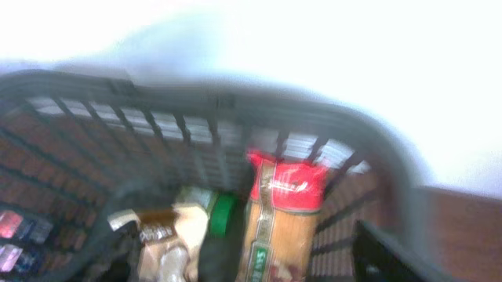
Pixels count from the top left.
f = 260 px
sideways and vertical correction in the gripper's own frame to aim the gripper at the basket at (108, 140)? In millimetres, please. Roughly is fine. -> Left 192 millimeters and down 72 millimeters
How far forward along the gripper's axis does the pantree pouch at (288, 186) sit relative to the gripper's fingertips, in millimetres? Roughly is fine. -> ~151 millimeters
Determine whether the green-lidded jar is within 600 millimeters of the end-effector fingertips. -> Yep
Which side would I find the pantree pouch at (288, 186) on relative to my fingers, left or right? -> Right
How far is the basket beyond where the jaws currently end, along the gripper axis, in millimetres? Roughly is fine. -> ~239 millimeters
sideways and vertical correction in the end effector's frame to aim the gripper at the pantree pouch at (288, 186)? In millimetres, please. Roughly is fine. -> Right 40 millimeters and down 84 millimeters
